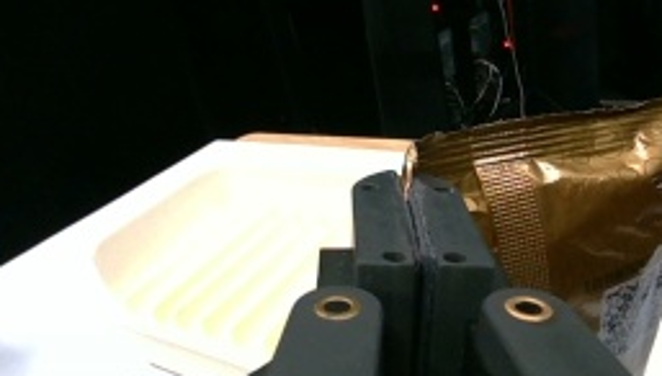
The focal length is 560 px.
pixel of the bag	(580,209)
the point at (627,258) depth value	12 centimeters
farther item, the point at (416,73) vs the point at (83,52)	the point at (416,73)
